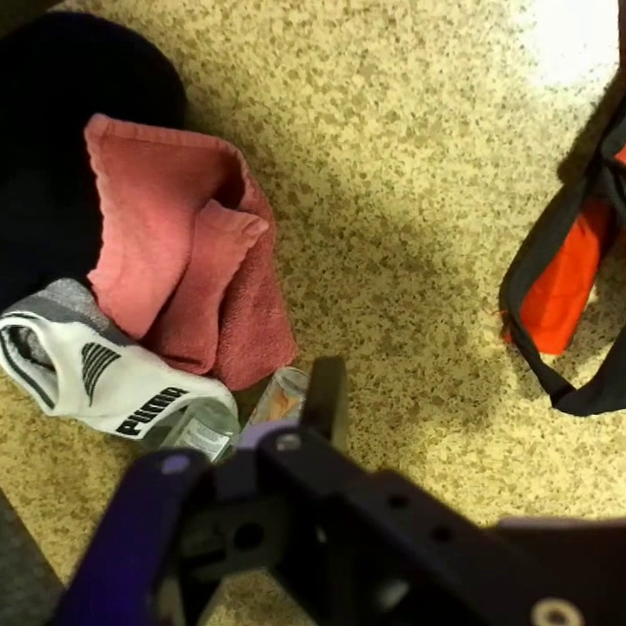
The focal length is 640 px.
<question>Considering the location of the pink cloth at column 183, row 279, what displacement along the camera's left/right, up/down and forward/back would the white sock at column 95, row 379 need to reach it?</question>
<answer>right by 4.5 cm / up by 6.0 cm / forward by 2.2 cm</answer>
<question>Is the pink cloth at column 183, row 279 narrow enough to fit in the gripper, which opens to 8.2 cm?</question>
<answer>no</answer>
